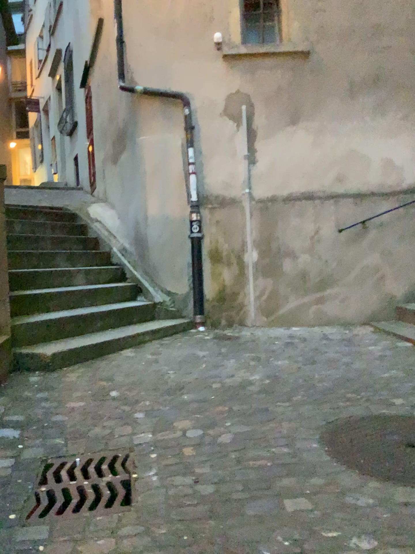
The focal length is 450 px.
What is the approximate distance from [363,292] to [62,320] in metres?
2.91

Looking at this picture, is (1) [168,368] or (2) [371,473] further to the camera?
(1) [168,368]

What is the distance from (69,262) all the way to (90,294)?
0.57 m

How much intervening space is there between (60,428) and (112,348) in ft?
4.51

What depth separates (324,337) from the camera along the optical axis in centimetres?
385

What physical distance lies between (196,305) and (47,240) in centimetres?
182

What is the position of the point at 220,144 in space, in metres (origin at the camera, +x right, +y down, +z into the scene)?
(0.15, -1.33, 4.80)

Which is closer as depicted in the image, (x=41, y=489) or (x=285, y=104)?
(x=41, y=489)

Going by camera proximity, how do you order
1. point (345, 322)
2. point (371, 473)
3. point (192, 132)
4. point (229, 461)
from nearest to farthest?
point (371, 473) < point (229, 461) < point (345, 322) < point (192, 132)

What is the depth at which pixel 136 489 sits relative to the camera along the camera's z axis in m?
1.67

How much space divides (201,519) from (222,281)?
3.30 metres

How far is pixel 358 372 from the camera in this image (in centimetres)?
290

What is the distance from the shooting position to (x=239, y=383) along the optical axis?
2.82 metres

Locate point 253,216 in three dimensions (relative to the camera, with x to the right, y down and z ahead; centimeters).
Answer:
(48, -56, 470)

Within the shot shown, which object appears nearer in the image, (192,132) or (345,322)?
(345,322)

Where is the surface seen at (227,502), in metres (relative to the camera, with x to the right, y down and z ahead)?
(0.07, 0.77, 1.52)

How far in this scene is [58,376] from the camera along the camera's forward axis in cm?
296

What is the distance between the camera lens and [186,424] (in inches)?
87.8

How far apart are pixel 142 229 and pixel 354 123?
8.23ft

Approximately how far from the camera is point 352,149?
4766mm

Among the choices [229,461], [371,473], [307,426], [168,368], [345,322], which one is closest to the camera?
[371,473]

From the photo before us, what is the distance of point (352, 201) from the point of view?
4703 millimetres

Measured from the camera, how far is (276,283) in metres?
4.64
